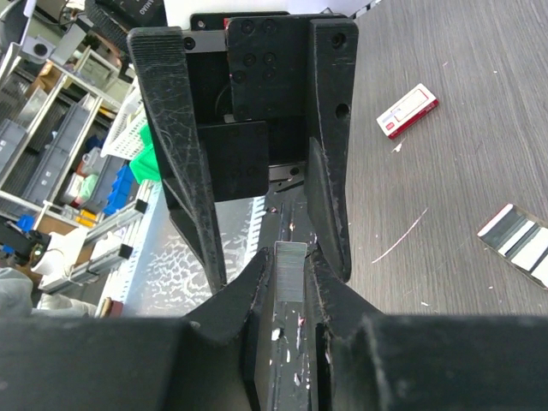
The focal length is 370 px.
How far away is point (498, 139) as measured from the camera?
34.5 centimetres

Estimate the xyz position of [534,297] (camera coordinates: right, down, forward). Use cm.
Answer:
(19.8, 7.0, 26.6)

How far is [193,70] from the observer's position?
18.5cm

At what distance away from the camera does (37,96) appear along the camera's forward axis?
3796mm

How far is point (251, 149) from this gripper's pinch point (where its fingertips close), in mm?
76

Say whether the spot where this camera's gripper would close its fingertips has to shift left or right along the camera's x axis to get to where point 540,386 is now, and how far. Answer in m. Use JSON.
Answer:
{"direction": "right", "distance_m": 0.016}

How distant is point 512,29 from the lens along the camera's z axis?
0.392 meters

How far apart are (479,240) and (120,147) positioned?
34.35 inches

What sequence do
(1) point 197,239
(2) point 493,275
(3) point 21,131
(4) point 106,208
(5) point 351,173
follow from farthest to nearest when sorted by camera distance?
(3) point 21,131, (4) point 106,208, (5) point 351,173, (2) point 493,275, (1) point 197,239

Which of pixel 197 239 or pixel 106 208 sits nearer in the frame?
pixel 197 239

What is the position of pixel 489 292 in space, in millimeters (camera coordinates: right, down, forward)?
(176, 71, 290)

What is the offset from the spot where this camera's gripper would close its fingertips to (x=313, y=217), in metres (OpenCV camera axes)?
(0.016, -0.014, 0.052)

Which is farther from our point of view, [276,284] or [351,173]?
[351,173]

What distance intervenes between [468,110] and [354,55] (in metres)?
0.274

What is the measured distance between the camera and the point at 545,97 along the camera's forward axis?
33.1cm

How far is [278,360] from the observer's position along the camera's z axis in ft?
1.343

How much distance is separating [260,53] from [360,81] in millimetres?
407

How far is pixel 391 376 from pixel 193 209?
0.140m

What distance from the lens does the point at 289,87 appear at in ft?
0.613

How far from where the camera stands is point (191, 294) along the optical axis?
0.584 metres

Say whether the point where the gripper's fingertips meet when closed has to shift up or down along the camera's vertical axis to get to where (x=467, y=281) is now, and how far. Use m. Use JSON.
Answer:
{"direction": "down", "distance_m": 0.045}

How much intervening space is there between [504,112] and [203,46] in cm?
31.8

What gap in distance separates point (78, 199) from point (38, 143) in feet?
2.510

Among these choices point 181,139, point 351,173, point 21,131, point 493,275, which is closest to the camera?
point 181,139

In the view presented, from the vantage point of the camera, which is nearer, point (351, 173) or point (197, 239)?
point (197, 239)

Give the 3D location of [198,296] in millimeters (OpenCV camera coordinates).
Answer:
(-114, 138, 567)

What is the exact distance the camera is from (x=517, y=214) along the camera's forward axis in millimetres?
298
